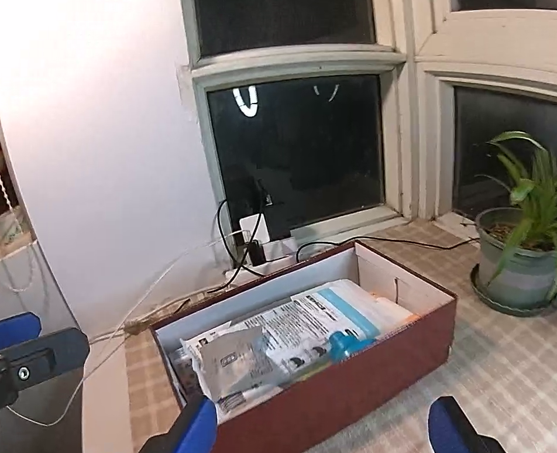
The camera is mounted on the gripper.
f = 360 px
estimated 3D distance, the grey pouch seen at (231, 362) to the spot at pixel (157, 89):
15.9 in
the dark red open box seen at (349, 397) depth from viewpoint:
12.4 in
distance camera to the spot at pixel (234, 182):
25.8 in
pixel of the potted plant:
(524, 262)
